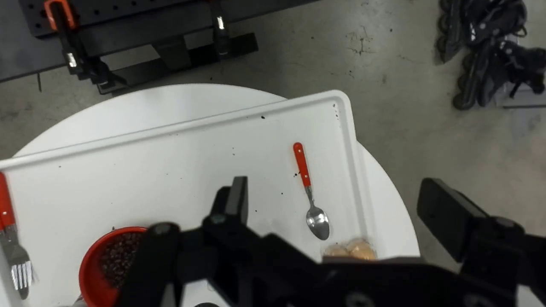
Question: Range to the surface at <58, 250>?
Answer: 54.5cm

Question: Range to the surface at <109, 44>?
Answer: 46.7cm

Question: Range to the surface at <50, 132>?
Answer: 53.0cm

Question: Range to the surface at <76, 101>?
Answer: 125.5cm

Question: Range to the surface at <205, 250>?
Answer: 11.2cm

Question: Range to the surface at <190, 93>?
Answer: 56.0cm

